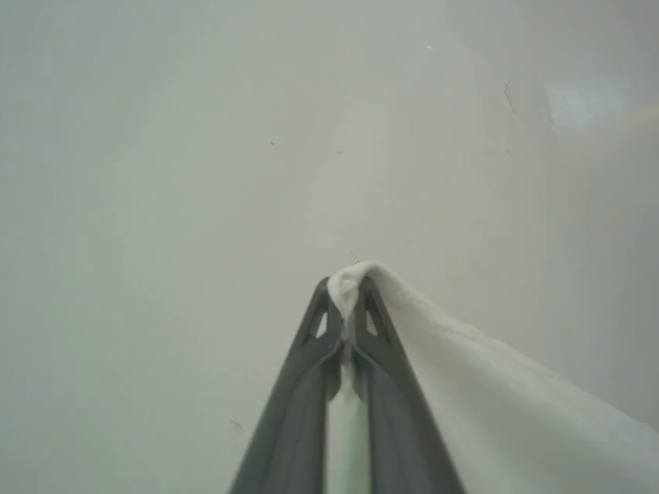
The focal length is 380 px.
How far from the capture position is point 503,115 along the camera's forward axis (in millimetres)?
457

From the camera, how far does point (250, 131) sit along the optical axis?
1.207ft

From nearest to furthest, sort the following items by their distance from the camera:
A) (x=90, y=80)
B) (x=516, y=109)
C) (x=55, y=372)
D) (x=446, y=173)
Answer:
(x=55, y=372) → (x=90, y=80) → (x=446, y=173) → (x=516, y=109)

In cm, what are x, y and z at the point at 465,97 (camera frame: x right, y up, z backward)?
(15.9, 17.6, -43.4)

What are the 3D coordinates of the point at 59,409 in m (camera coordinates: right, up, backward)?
(-0.214, -0.130, -0.304)

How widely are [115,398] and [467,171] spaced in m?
0.42

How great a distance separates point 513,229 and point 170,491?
49.1 centimetres

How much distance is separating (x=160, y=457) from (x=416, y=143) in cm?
38.5

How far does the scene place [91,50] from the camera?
1.128 ft

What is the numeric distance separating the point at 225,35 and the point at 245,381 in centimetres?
32.8

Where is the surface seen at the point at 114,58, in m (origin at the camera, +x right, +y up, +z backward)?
(-0.190, 0.168, -0.347)

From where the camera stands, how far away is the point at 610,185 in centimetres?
53.8

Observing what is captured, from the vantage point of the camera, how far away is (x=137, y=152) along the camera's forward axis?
34.2 cm

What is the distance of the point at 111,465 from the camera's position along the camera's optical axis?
30.7 centimetres

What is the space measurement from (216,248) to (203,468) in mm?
193

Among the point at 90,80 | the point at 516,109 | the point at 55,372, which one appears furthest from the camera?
the point at 516,109

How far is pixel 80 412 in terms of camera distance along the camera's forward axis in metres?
0.31

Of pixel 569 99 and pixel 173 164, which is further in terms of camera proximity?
pixel 569 99

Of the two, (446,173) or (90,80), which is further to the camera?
(446,173)

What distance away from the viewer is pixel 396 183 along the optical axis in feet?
1.30

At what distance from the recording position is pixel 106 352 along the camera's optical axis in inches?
12.49

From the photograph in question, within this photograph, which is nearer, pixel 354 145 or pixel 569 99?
pixel 354 145

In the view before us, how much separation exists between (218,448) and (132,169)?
0.26m
